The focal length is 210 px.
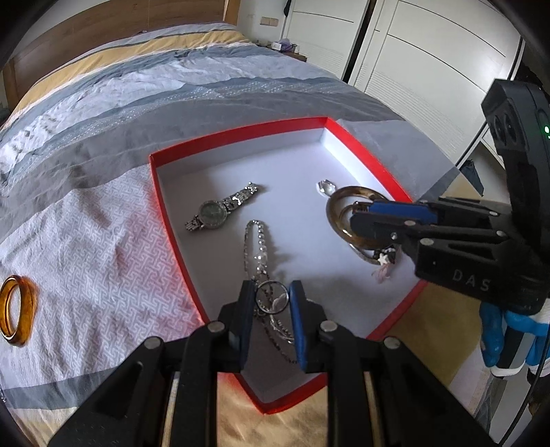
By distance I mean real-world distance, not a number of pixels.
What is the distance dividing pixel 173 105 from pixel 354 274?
36.0 cm

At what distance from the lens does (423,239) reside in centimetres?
8.3

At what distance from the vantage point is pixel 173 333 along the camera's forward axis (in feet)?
0.394

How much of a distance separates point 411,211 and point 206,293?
0.535 feet

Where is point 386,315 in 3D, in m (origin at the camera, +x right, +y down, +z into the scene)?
(0.097, 0.071, 0.150)

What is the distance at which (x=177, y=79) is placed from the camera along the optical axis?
1.174 feet

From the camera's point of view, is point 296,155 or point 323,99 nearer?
point 296,155

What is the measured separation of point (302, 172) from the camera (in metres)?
0.215

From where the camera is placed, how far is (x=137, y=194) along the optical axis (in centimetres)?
17.0

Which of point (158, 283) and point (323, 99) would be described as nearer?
point (158, 283)

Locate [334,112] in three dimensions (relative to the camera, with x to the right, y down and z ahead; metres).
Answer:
(0.115, -0.220, 0.333)

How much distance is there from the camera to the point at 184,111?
0.876 ft

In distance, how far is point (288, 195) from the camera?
197 mm

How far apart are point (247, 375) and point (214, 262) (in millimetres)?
84

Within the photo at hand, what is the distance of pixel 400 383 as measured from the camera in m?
0.044

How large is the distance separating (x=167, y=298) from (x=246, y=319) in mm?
78

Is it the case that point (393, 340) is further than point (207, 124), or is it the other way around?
point (207, 124)
